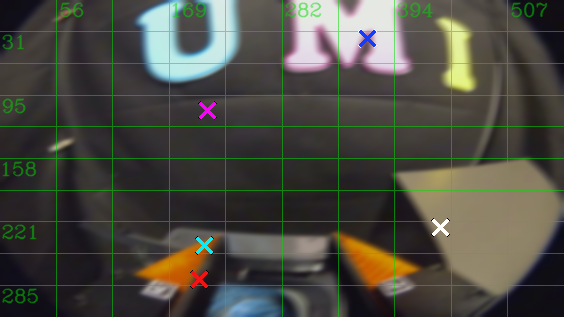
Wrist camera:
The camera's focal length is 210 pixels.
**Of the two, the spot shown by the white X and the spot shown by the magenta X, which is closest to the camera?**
the spot shown by the white X

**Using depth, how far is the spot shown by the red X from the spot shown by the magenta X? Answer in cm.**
52.9 centimeters

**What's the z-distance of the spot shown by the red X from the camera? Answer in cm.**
8.5 centimeters

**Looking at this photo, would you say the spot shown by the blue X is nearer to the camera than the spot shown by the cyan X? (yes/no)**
no

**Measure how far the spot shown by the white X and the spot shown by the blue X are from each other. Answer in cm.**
51.8 centimeters

